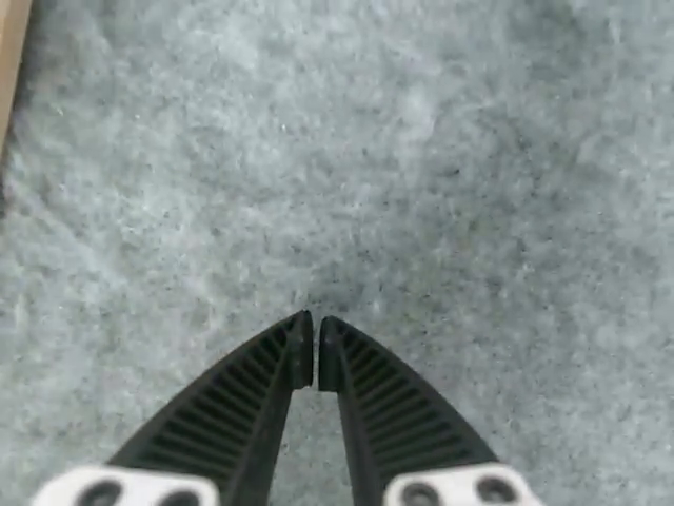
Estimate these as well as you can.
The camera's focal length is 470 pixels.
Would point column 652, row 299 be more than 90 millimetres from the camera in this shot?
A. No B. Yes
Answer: B.
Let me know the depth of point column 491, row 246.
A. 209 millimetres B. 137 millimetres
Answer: B.
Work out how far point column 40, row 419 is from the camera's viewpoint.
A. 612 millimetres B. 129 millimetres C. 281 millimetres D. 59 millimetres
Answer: B.
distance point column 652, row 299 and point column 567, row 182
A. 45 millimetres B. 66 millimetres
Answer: A.
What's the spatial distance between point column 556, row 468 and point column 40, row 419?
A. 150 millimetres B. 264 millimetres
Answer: A.
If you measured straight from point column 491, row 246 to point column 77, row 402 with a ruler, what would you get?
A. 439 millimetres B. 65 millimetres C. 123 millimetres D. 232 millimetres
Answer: C.
